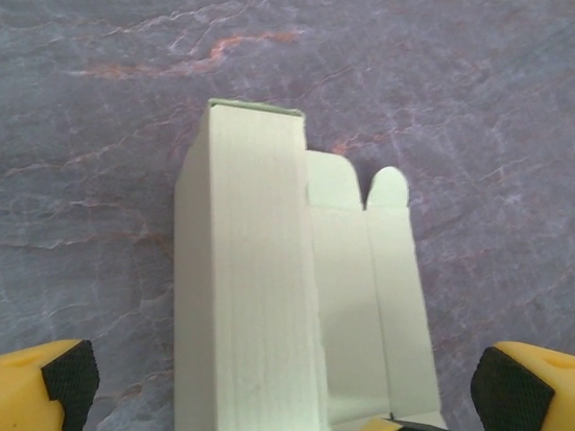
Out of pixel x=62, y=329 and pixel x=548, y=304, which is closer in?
pixel x=62, y=329

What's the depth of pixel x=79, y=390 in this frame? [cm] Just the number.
8.7

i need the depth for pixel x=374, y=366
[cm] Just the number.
27.4

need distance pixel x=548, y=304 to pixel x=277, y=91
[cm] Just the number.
31.6

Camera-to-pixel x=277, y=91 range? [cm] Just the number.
30.1

